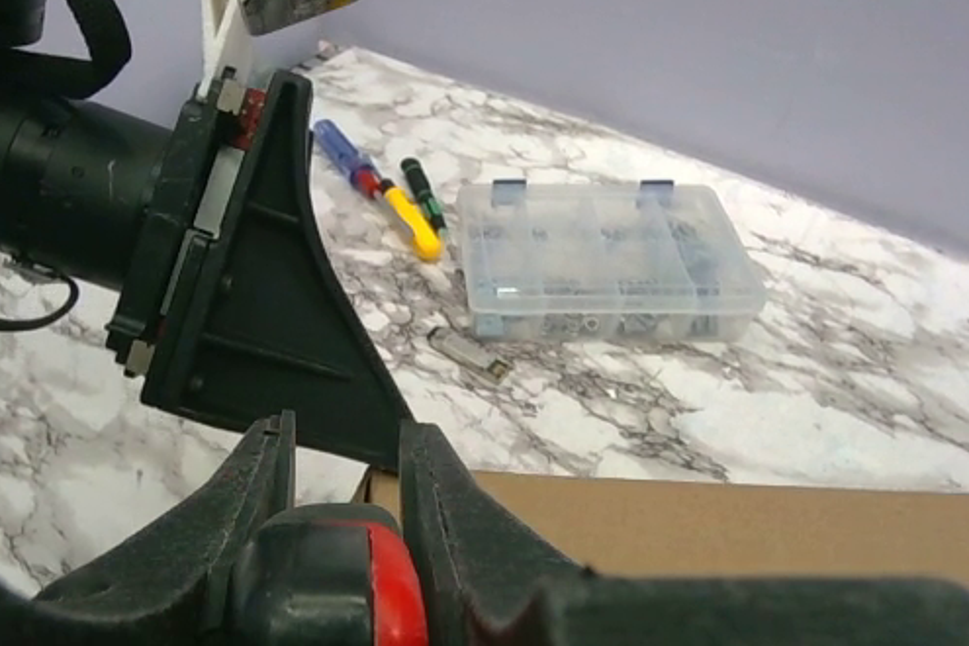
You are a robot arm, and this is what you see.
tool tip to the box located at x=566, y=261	41.2 centimeters
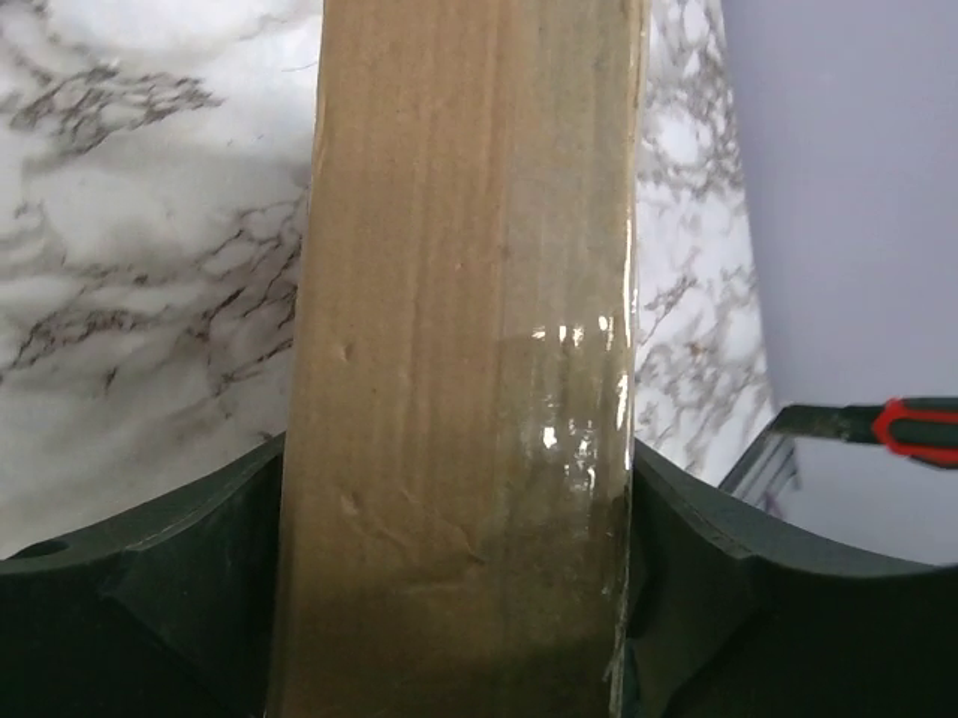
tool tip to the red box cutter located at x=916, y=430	23.0 centimeters
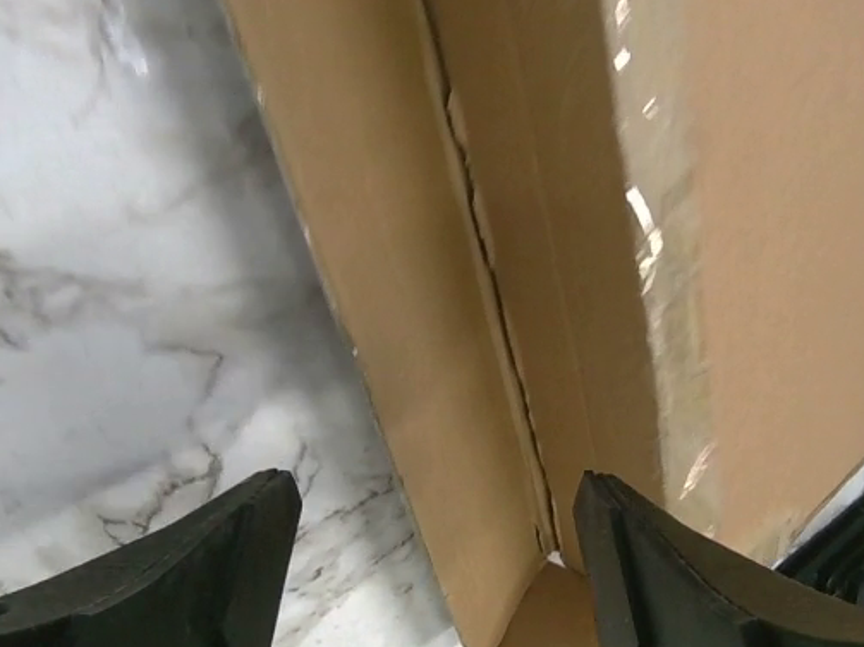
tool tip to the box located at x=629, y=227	7.0 centimeters
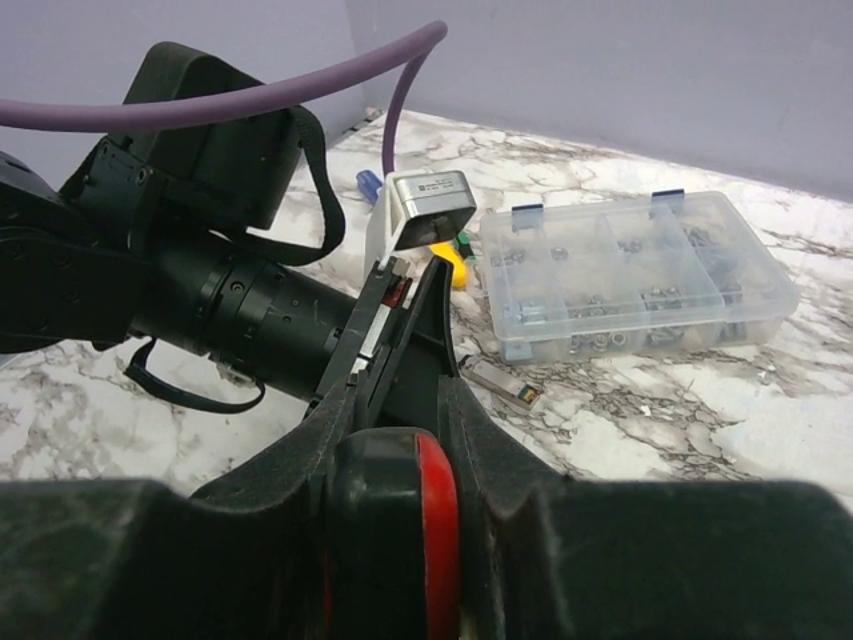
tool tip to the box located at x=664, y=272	29.4 centimeters
